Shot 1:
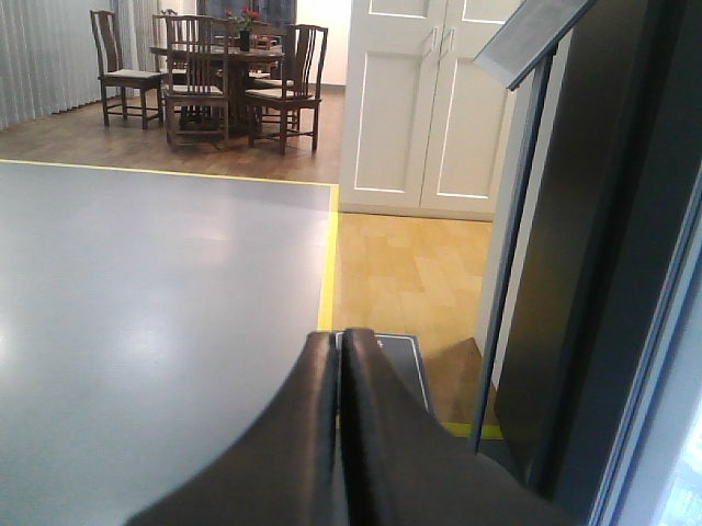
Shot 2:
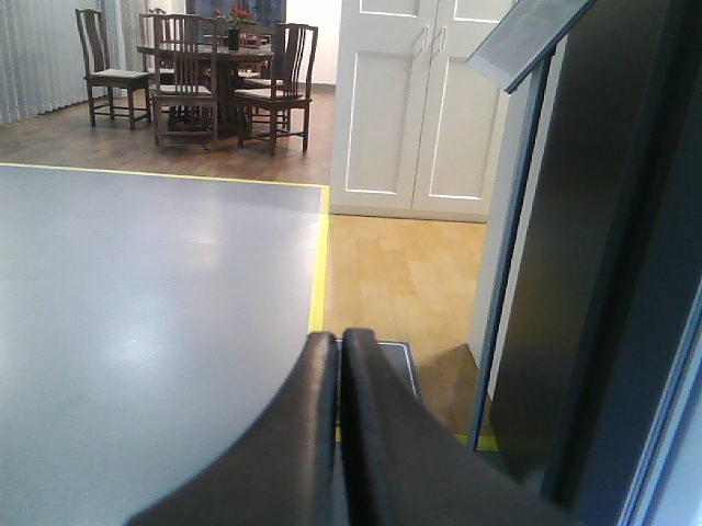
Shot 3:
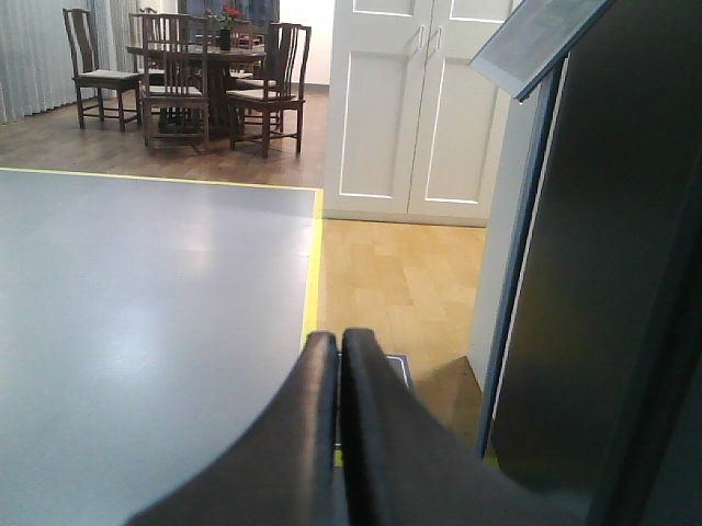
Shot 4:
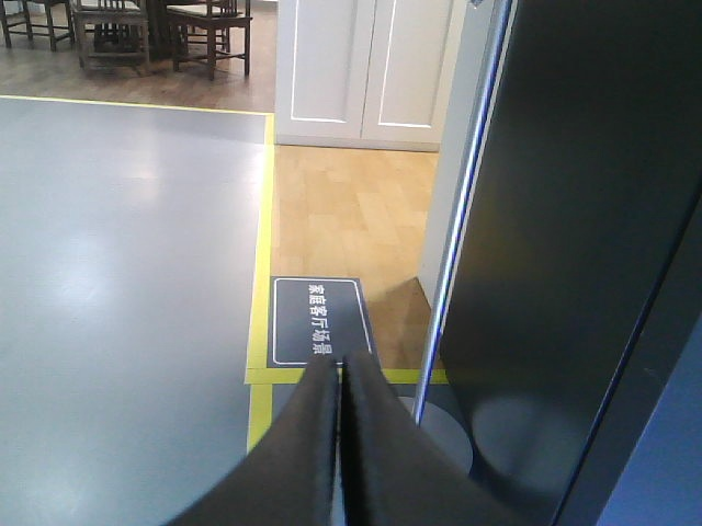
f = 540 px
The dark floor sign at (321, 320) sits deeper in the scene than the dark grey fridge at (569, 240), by 0.79 m.
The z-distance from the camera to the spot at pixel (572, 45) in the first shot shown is 1.22 m.
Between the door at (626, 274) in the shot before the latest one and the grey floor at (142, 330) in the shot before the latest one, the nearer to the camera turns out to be the door.
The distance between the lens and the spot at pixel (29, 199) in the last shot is 2.24 m.
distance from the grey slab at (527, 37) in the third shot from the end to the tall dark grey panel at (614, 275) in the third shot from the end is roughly 0.49 m
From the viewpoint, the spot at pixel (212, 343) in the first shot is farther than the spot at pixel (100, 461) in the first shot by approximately 0.51 m.
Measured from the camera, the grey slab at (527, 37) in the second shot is 0.79 m away.
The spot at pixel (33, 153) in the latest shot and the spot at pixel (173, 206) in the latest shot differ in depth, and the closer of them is the spot at pixel (173, 206) in the latest shot.
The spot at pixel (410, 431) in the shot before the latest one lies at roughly 0.08 m from the camera.
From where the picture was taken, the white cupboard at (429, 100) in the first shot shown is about 3.03 m away.
